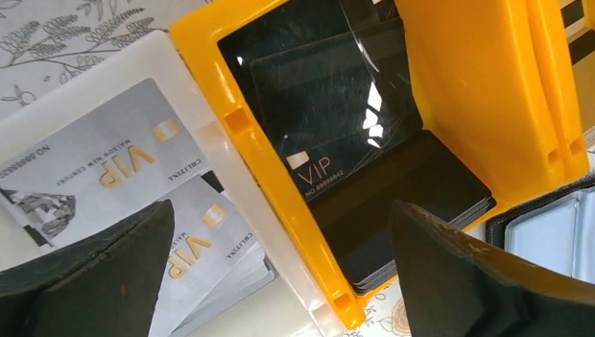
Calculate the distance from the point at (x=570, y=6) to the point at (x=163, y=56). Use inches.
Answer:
About 9.8 inches
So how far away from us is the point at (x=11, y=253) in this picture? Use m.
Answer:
About 0.202 meters
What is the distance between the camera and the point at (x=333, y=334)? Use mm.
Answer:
About 178 millimeters
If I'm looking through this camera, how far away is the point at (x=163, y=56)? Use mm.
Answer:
About 124 millimeters
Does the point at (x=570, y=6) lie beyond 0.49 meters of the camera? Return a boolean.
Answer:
False
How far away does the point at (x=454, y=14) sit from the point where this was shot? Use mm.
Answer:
About 178 millimeters
